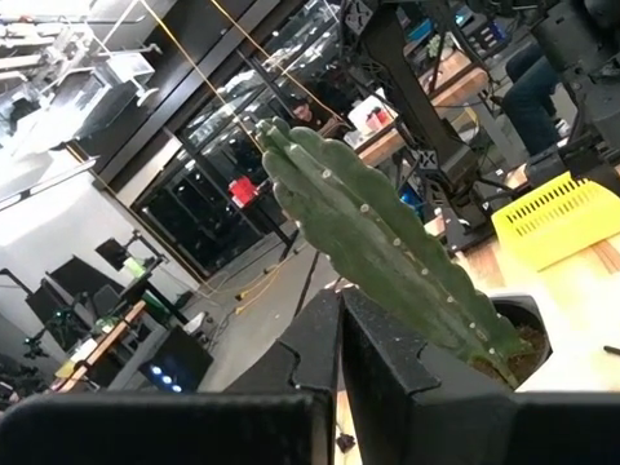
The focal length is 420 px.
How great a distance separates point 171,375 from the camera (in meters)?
3.519

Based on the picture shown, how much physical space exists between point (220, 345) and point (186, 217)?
1.742m

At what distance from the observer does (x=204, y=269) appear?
5.212 meters

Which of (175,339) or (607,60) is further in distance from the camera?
(175,339)

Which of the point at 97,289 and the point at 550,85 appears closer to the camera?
the point at 550,85

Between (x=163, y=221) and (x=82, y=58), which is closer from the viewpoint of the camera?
(x=82, y=58)

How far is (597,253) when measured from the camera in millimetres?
515

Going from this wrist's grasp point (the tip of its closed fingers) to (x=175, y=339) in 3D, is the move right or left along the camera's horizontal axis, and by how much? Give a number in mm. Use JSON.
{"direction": "left", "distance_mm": 1208}

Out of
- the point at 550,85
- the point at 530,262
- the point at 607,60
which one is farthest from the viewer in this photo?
the point at 550,85

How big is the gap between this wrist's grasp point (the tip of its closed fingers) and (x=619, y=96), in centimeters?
33.1

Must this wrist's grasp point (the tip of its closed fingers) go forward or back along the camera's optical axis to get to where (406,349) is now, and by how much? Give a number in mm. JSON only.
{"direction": "back", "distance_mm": 38}

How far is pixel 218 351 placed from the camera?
13.024 ft

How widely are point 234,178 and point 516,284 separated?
4.558 metres

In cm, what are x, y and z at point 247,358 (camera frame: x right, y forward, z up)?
(-50.5, 334.4, -101.3)

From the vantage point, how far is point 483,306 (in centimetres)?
30.9

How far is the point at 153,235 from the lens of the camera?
511.8cm

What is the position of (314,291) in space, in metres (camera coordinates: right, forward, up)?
(0.035, 3.498, -0.491)

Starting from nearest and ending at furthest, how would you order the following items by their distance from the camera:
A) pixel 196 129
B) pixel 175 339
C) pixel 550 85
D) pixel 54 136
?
pixel 550 85
pixel 175 339
pixel 54 136
pixel 196 129

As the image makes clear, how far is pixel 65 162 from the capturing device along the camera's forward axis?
4.811 metres

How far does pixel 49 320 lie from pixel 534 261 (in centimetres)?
386.4

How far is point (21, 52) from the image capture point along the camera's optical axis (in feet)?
11.262

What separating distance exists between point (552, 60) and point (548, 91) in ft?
6.650

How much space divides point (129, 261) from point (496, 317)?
14.650 feet

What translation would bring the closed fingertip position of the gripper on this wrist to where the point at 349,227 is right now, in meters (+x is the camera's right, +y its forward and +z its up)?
(0.018, 0.172, 0.023)

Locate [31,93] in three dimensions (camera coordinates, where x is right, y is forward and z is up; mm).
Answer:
(-2505, 3697, 1249)

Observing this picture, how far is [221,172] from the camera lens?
4910 mm

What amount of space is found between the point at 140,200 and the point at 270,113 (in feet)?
6.347
